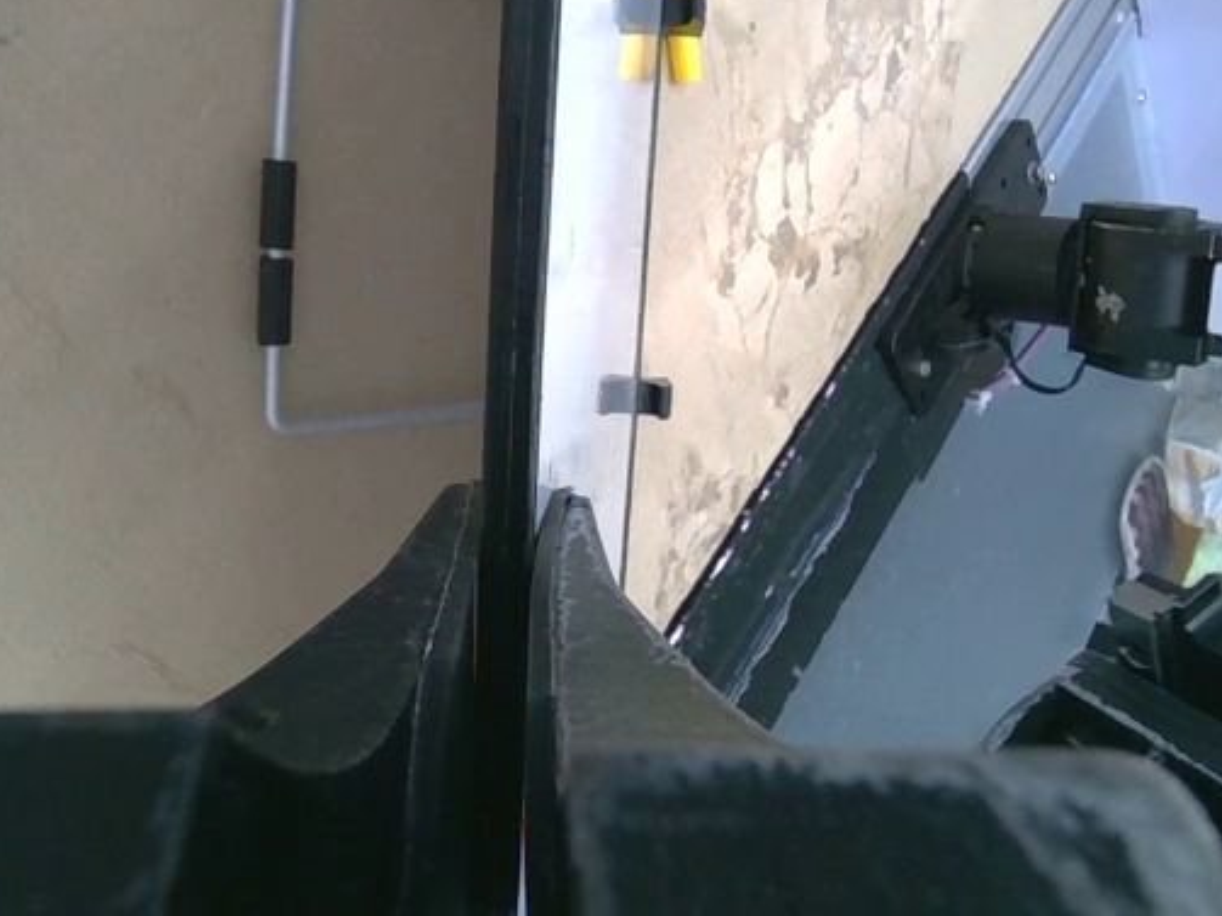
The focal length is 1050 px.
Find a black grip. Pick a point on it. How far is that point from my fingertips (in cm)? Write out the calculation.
Where the fingertips would meet: pixel (511, 514), depth: about 14.8 cm
Black grip: pixel (275, 188), depth: about 31.1 cm
Ahead = object depth - fingertip depth = 31.1 - 14.8 = 16.3 cm
Right of the fingertips: about -7.9 cm
Down from the fingertips: about -7.0 cm
Distance = sqrt(ahead^2 + right^2 + down^2) = sqrt(16.3^2 + (-7.9)^2 + (-7.0)^2) = 19.4 cm
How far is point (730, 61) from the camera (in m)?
0.454
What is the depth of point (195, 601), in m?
0.315
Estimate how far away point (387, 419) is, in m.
0.354
